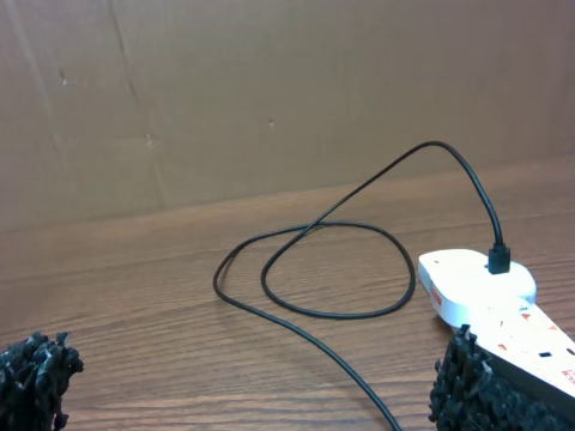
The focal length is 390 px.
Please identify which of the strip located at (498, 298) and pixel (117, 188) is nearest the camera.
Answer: the strip located at (498, 298)
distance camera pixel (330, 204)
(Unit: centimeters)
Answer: 57.4 cm
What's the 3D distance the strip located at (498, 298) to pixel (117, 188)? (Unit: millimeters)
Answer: 548 mm
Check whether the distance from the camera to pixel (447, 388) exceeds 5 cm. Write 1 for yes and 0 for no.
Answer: 1
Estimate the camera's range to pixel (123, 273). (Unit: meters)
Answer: 0.470 m
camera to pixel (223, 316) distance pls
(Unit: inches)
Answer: 14.9 in
